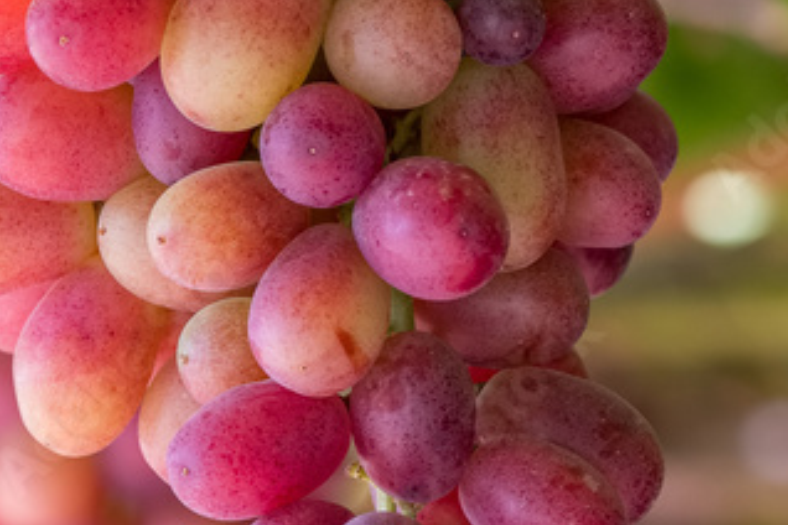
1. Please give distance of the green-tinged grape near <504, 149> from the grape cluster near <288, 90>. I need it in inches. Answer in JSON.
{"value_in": 1.0}
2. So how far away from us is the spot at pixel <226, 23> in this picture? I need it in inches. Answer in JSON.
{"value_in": 12.7}
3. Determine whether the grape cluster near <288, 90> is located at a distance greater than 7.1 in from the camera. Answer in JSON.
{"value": true}
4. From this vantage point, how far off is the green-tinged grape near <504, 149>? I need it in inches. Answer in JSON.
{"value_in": 12.8}
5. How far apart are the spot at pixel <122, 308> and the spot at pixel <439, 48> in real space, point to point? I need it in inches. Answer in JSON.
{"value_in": 2.1}
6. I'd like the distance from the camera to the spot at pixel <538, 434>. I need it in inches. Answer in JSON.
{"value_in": 12.7}
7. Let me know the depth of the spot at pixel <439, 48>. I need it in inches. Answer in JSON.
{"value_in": 12.8}
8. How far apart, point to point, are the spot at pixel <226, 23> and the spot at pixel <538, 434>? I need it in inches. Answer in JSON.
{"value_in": 2.4}
